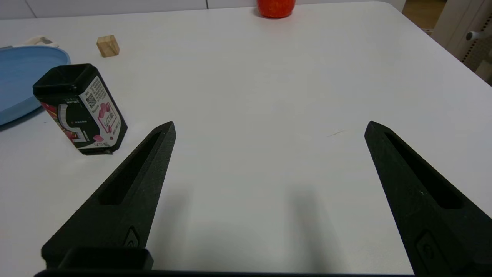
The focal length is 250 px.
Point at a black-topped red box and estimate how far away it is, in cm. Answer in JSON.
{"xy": [78, 109], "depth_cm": 21.7}
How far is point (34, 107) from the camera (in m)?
0.298
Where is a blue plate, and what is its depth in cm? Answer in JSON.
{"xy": [22, 73], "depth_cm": 38.2}
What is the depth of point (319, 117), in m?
0.281
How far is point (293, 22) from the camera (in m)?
0.483
